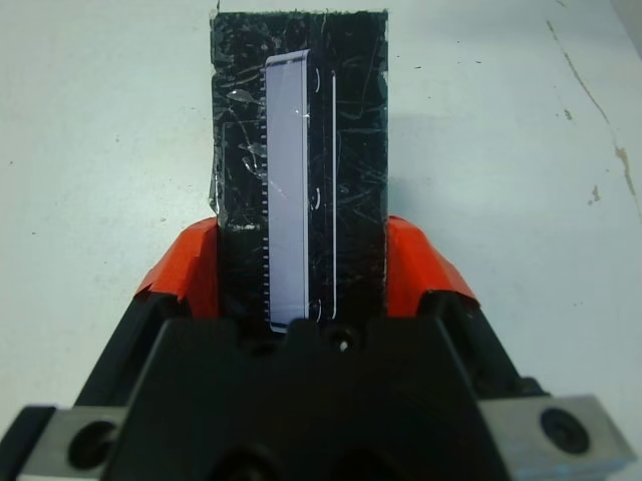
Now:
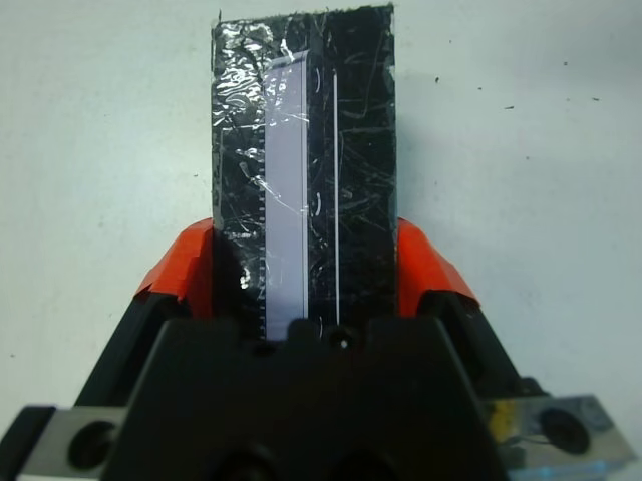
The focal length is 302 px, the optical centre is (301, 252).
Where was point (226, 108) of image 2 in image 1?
moved
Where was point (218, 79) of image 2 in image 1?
moved
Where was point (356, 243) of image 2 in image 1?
moved
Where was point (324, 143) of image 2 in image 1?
moved
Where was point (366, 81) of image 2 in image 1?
moved
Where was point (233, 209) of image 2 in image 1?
moved
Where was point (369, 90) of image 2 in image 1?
moved
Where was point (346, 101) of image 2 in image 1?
moved
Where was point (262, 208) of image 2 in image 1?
moved
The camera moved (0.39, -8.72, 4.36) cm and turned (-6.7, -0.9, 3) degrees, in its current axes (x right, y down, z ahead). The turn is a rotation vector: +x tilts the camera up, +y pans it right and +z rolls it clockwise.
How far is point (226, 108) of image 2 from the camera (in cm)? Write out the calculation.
Same point in image 1: it moved, so can't triangulate
Depth ≈ 10.8 cm
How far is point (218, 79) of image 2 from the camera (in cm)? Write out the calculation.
Same point in image 1: it moved, so can't triangulate
Depth ≈ 10.9 cm
